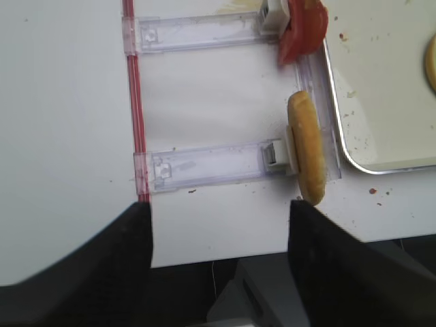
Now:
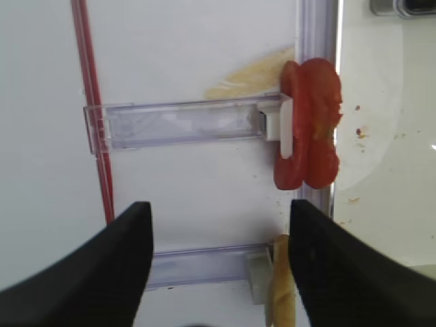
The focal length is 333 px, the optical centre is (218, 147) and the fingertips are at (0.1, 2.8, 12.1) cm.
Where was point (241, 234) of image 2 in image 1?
[256, 130]
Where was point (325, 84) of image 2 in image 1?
out of view
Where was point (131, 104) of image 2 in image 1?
[158, 18]
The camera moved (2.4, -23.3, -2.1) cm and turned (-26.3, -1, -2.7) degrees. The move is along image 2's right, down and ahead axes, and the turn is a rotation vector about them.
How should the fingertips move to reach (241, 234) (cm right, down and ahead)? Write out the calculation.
Match in image 1: (256, 130)
Lens distortion: small
Without the rotation = (256, 130) rotated by (26.3, 1, 2.7) degrees = (273, -37)
Parallax in y = -37 - 234 = -271 px
Pixels from centre = -37 - 147 = -184 px
Depth = (focal length · move down - pixels from centre · move ahead) / parallax = (333 · (-23.3) - (-184) · (-2.1)) / (-271) = (-7758.9 - 386.4) / (-271) = -8145.3 / (-271) = 30.1 cm
Right of the camera = (x - centre x) · depth / focal length = (241 - 218) · 30.1 / 333 = 2.1 cm
Down from the camera = (y - centre y) · depth / focal length = (234 - 147) · 30.1 / 333 = 7.9 cm
Offset = (right, down, depth) - fingertips = (2.1, 7.9, 30.1) - (0.1, 2.8, 12.1) = (2.0, 5.1, 18.0) cm
Is that point where the fingertips would close? no
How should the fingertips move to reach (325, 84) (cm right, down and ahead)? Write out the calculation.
Match in image 1: out of view, so can't triangulate
Depth ≈ 21.4 cm
Right of the camera = (x - centre x) · depth / focal length = (325 - 218) · 21.4 / 333 = 6.9 cm
Down from the camera = (y - centre y) · depth / focal length = (84 - 147) · 21.4 / 333 = -4.0 cm
Offset = (right, down, depth) - fingertips = (6.9, -4.0, 21.4) - (0.1, 2.8, 12.1) = (6.8, -6.8, 9.3) cm
Is that point where the fingertips would close? no
